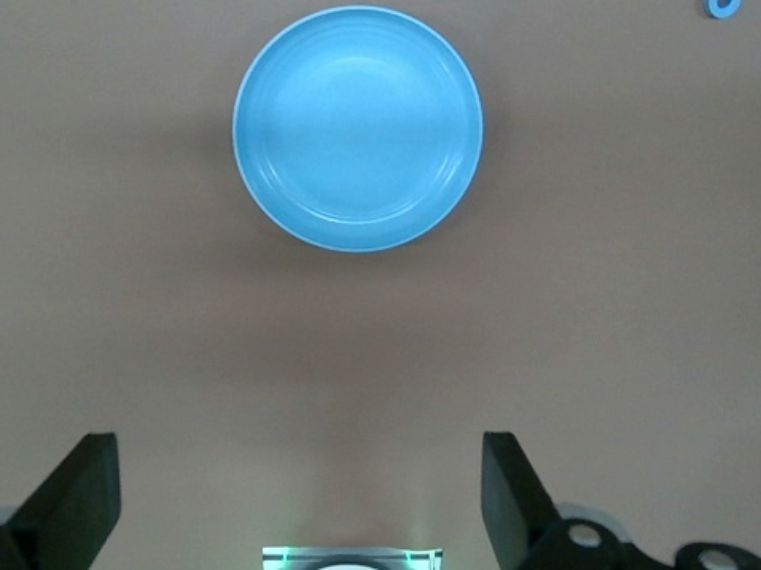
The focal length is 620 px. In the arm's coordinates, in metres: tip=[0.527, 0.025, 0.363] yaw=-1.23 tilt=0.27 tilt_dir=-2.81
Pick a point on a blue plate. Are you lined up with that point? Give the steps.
Blue plate: pixel (355, 128)
Going straight down, the gripper lands at: (327, 131)
Gap right in the image ~ 0.023 m
Gap up in the image ~ 0.001 m
Image right, in the arm's axes = (cos(yaw), sin(yaw)) = (cos(-1.23), sin(-1.23)) = (0.334, -0.942)
Image up, in the arm's axes = (-sin(yaw), cos(yaw)) = (0.942, 0.334)
Move = gap right * image right + gap up * image up = 0.023 * (0.334, -0.942) + 0.001 * (0.942, 0.334) = (0.009, -0.021) m
Goal = tip + move = (0.527, 0.025) + (0.009, -0.021) = (0.536, 0.004) m
Length of the move = sqrt(0.009**2 + (-0.021)**2) = 0.023 m
Lined up (within 0.02 m)? 0.023 >= 0.02, so no
